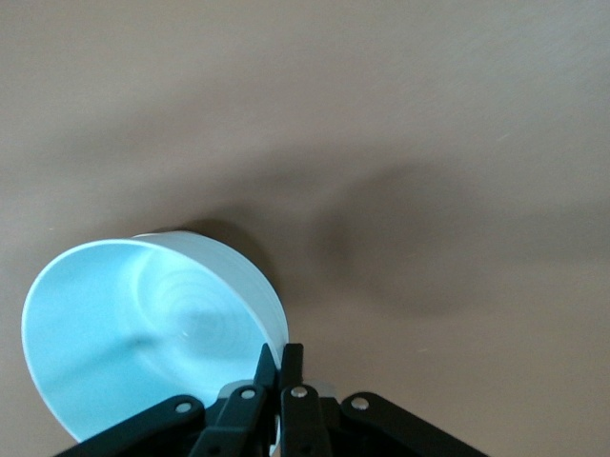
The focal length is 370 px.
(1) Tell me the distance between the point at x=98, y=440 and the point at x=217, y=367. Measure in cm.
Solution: Roughly 11.3 cm.
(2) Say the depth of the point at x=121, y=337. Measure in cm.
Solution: The point at x=121, y=337 sits about 19.9 cm away.
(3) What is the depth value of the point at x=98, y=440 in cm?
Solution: 9.6 cm, roughly.
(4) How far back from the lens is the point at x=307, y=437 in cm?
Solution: I'd say 8.9 cm.
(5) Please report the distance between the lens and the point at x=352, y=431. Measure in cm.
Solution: It's roughly 10.6 cm from the lens.
